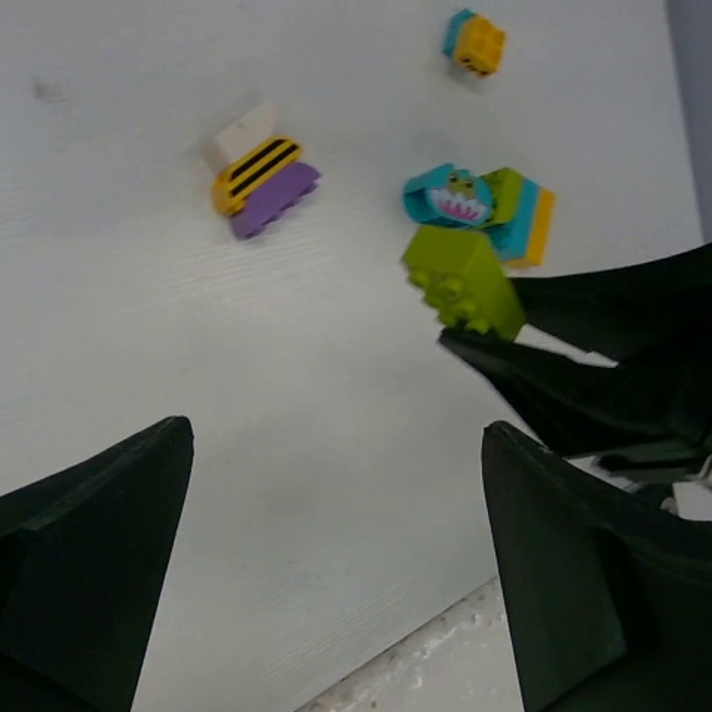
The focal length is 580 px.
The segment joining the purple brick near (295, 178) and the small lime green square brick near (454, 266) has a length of 185 millimetres.
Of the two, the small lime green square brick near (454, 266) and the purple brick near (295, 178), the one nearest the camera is the small lime green square brick.
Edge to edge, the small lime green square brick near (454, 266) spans 33 millimetres.
